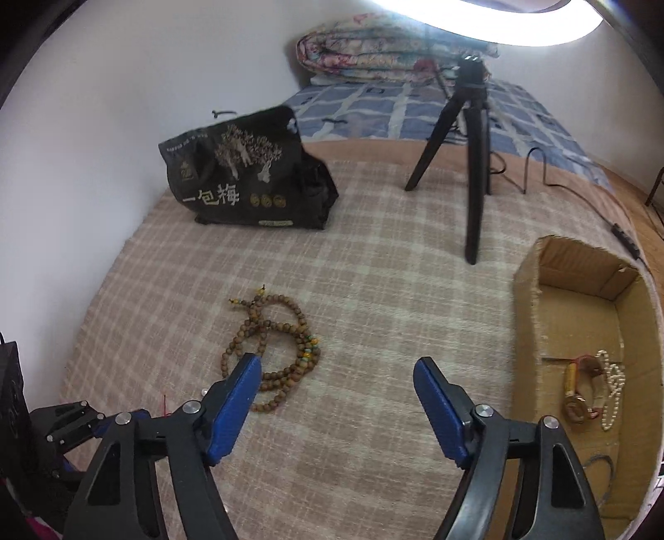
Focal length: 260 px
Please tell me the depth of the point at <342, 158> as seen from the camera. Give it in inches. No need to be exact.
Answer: 15 in.
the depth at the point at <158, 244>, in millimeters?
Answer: Somewhere near 357 mm.
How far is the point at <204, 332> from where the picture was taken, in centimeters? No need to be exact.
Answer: Estimated at 25 cm.
